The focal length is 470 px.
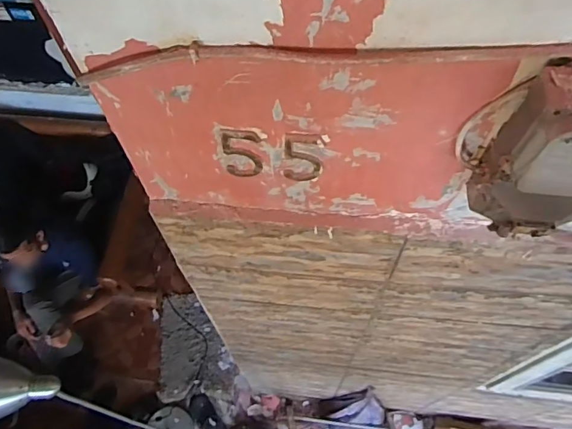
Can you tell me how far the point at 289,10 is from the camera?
399mm

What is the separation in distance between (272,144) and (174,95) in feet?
0.43

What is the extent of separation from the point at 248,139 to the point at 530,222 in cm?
33.9

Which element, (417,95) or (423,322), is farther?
(423,322)

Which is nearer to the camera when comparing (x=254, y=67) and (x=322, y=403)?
(x=254, y=67)

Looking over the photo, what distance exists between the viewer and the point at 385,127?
521 mm

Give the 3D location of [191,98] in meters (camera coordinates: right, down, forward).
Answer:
(-0.106, -0.130, 0.514)

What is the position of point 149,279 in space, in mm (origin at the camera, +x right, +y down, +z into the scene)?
(-798, 377, 2727)

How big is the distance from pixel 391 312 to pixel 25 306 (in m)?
1.78

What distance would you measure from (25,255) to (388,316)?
1584 mm

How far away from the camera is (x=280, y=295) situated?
1028 mm

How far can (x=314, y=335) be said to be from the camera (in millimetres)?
1257

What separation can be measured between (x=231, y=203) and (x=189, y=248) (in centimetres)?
19.7

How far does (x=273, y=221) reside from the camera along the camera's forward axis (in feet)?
2.38

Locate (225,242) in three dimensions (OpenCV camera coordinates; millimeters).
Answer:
(-103, 46, 795)

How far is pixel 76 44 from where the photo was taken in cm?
45.3

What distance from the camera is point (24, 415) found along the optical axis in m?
2.18

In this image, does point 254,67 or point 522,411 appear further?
point 522,411

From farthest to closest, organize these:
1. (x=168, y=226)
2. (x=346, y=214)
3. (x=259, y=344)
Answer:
(x=259, y=344) > (x=168, y=226) > (x=346, y=214)

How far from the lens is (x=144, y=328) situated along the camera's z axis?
2.60 metres

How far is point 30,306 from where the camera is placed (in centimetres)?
215.2

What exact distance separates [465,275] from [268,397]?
1841 millimetres

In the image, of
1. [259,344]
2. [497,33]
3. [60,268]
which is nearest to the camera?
[497,33]
